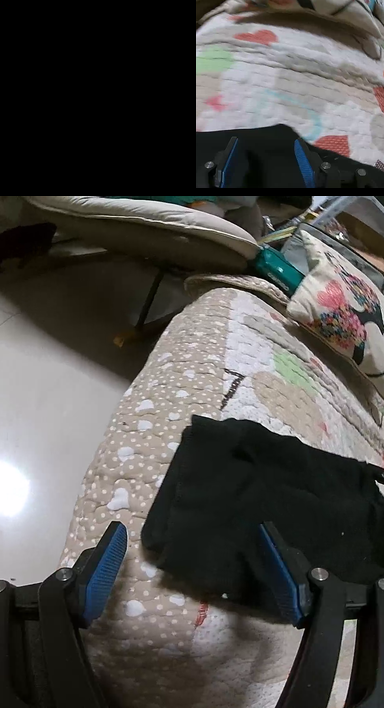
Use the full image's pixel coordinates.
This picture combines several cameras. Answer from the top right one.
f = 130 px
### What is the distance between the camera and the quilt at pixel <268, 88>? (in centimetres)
19.9 centimetres.

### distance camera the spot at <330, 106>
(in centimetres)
20.4 centimetres.

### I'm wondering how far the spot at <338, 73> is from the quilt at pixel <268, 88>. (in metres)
0.131 metres.

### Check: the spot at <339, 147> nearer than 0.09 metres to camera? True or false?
False.

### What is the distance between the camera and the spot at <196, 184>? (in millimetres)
41 millimetres.

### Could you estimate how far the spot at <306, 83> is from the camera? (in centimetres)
21.6 centimetres.

